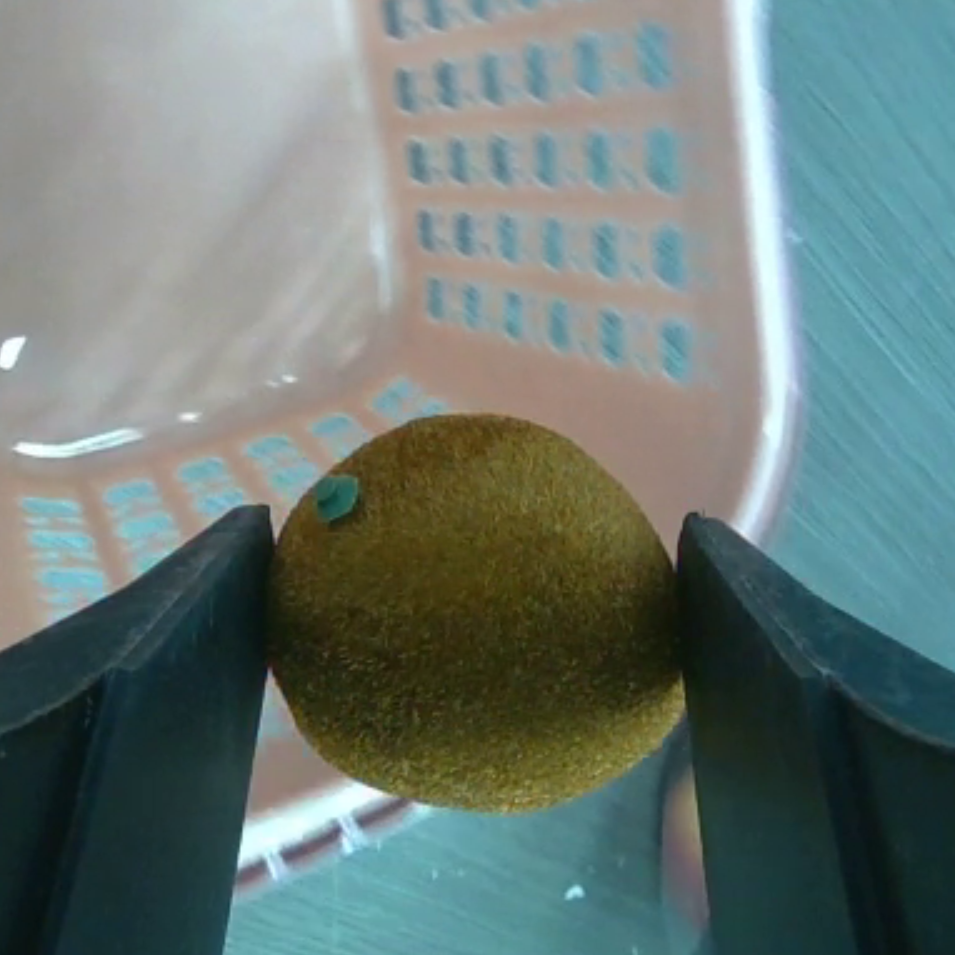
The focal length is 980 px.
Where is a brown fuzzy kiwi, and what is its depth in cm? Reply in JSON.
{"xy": [478, 613], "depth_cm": 12.0}
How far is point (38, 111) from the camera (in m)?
0.28
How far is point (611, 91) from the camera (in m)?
0.23
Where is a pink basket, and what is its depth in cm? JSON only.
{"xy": [508, 118], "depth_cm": 26.7}
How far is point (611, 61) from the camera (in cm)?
22.4
